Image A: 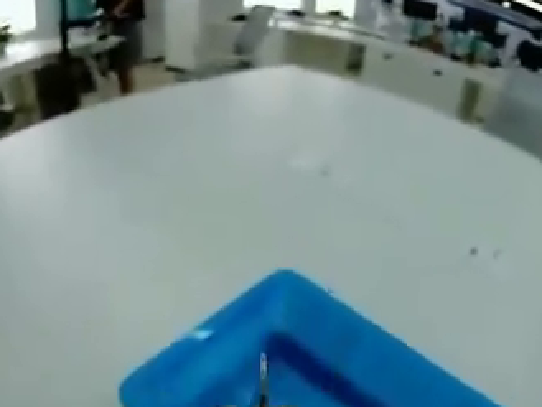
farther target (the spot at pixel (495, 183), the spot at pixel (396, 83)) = The spot at pixel (396, 83).
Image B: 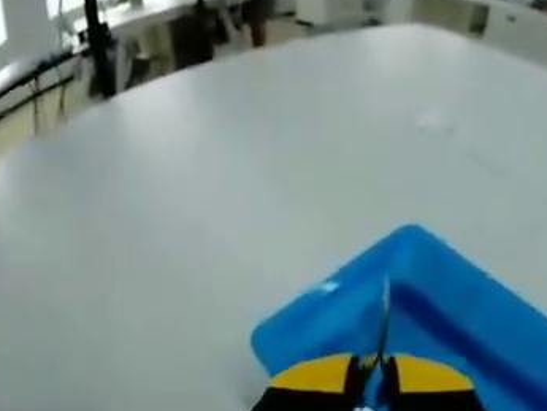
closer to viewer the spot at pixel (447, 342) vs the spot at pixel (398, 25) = The spot at pixel (447, 342).
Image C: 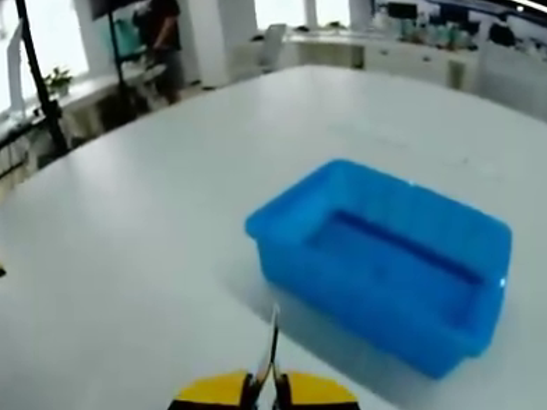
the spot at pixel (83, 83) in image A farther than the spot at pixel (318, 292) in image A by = 1.68 meters.
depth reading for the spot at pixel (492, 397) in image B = 0.15 meters.
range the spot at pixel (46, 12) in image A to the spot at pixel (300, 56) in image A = 2.93 meters.
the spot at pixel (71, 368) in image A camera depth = 0.18 meters.
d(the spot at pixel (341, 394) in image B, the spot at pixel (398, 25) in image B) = 1.01 meters.
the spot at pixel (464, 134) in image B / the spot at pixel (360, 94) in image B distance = 0.17 meters.
